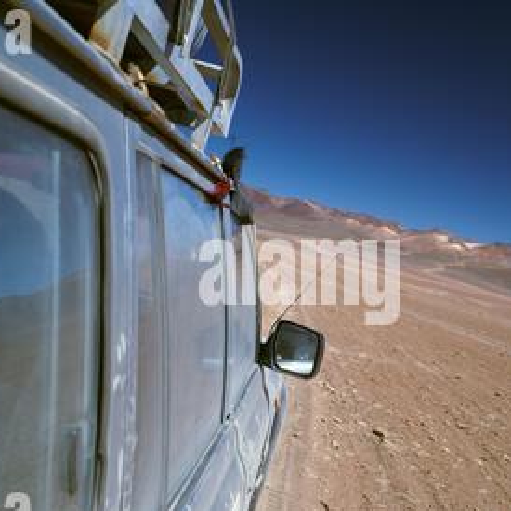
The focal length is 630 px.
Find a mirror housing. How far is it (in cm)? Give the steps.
Pixel: (294, 350)
Edge pixels: (262, 346), (324, 353)
Size in pixels = √((324 - 262)² + (353 - 346)²) = 62 px
True size ≈ 23.0 cm
Depth = focal length × true size / size in pixels = 630 × 23.0 / 62 = 233.7 cm
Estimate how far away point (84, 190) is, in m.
1.056
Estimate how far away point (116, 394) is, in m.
1.106
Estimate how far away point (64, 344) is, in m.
1.035
